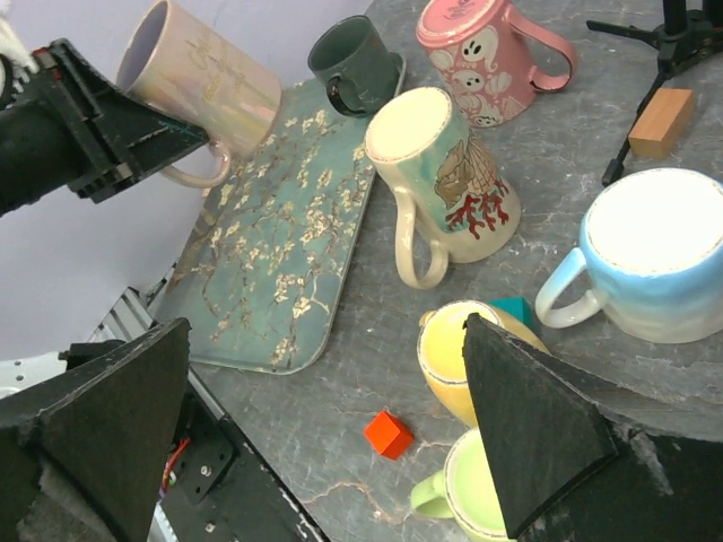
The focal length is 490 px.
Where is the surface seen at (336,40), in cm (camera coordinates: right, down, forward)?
(-3.3, -29.2, 61.5)

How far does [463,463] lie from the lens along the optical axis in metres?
0.268

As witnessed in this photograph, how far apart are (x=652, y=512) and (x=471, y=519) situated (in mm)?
212

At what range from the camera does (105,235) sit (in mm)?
713

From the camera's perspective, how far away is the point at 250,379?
0.525 metres

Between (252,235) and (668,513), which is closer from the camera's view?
(668,513)

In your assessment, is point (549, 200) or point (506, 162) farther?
point (506, 162)

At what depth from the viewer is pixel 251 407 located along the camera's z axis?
1.665 feet

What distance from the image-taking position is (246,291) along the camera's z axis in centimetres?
59.0

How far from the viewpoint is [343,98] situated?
60.1 cm

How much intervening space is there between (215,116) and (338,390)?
0.264 m

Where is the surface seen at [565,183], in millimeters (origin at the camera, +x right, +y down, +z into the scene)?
(177, -76, 437)

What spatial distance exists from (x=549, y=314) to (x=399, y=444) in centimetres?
15.2

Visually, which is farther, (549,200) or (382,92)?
(382,92)

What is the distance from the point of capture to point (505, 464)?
0.115m

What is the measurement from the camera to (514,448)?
11.0 cm

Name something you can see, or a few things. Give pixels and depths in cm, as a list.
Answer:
- blue-and-white mug (662,254): 27.9 cm
- dark green mug (357,62): 56.8 cm

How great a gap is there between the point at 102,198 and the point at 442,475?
289 mm
